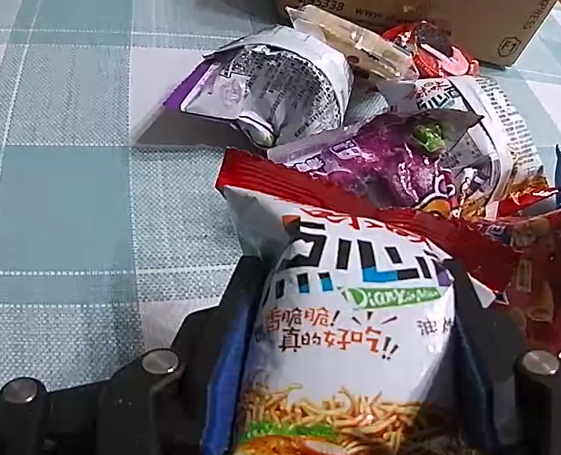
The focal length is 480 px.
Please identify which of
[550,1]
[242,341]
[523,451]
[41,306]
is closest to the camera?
[523,451]

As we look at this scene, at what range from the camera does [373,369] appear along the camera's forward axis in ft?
0.276

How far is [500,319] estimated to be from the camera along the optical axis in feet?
0.294

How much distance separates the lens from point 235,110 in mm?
209

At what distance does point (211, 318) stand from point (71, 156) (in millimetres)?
143

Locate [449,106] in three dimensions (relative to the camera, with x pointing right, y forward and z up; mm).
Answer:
(82, 220, 58)

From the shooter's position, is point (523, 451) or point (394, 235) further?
point (394, 235)

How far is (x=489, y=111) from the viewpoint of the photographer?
0.222 m

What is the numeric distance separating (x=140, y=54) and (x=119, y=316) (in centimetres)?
14.9

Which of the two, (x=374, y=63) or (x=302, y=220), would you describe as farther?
(x=374, y=63)

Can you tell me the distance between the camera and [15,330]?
15.8cm

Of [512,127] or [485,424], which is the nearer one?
[485,424]

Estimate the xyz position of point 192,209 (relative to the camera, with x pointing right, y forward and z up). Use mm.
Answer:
(-38, 207, 7)

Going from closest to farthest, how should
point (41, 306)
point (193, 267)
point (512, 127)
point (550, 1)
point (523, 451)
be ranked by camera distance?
point (523, 451), point (41, 306), point (193, 267), point (512, 127), point (550, 1)

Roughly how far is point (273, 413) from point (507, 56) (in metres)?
0.345

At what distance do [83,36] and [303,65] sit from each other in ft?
0.446

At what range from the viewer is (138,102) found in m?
0.231

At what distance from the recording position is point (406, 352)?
86mm

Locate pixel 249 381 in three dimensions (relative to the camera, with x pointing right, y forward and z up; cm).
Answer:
(-0.7, 9.0, -3.0)

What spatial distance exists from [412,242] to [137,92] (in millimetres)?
178

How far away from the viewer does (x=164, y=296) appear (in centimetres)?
18.3

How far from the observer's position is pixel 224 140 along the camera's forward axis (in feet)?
0.764

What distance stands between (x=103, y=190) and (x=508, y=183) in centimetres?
19.4
